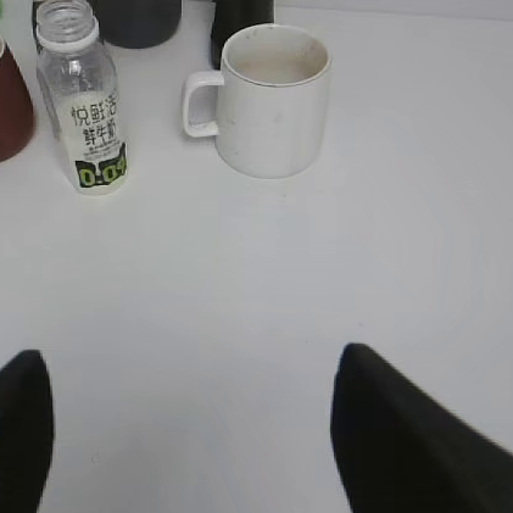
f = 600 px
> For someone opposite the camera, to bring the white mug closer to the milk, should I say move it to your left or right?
Right.
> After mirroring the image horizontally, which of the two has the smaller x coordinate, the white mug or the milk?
The white mug.
